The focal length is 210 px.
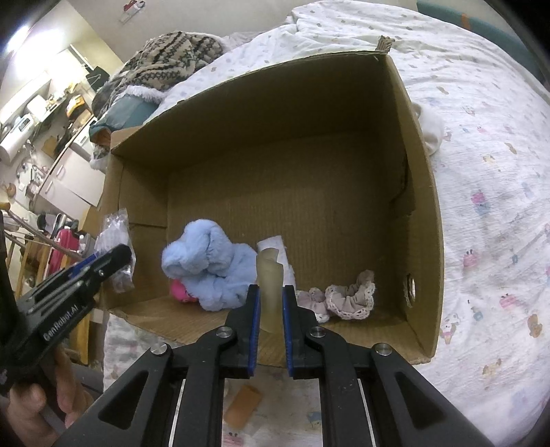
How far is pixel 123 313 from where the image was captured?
0.16 meters

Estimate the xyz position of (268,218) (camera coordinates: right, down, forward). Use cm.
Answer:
(-0.4, -2.0, 21.2)

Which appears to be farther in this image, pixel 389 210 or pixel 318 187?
pixel 318 187

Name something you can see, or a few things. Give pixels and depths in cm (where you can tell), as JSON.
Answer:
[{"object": "white cloth", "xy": [430, 127], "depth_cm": 15.4}, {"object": "lace-trimmed scrunchie", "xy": [351, 297]}, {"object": "open cardboard box", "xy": [423, 179], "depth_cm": 8.5}, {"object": "light blue fluffy cloth", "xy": [210, 272], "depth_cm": 18.2}, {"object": "white printed quilt", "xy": [488, 172]}, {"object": "tan block", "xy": [242, 406], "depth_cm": 15.4}]

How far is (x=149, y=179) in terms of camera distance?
9.26 inches

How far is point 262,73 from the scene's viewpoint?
11.0 cm

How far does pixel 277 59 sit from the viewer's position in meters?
0.54

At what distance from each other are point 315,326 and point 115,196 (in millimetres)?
239

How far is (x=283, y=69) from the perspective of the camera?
4.21 inches

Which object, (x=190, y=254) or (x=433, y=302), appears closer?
(x=433, y=302)

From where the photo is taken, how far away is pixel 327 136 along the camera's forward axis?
193 millimetres

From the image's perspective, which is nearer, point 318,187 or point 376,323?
point 376,323

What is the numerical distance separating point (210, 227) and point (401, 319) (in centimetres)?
16.3

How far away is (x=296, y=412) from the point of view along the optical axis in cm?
14.3

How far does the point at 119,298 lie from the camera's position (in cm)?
18.5

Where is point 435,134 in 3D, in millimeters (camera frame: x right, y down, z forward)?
(171, -110, 154)

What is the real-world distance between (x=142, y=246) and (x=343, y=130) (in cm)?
26.3

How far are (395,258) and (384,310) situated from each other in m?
0.05
